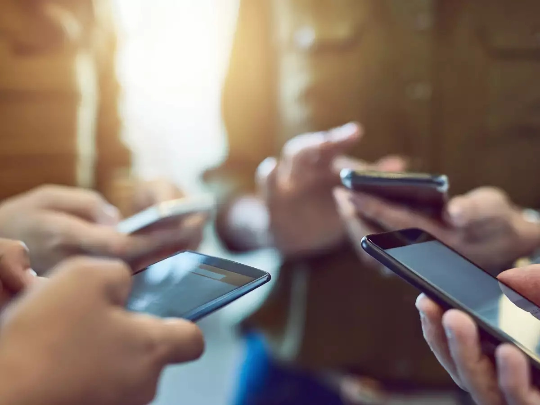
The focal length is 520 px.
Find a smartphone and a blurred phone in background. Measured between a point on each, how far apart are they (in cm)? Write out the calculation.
Smartphone: at (191, 286), depth ≈ 27.7 cm
Blurred phone in background: at (402, 188), depth ≈ 38.4 cm
Gap across the image ≈ 15.0 cm
Depth gap = 38.4 - 27.7 = 10.7 cm
Distance = sqrt(gap across the image^2 + depth gap^2) = sqrt(15.0^2 + 10.7^2) = 18.4 cm
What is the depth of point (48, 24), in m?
0.401
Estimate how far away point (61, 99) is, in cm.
41.7
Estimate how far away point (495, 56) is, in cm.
56.4
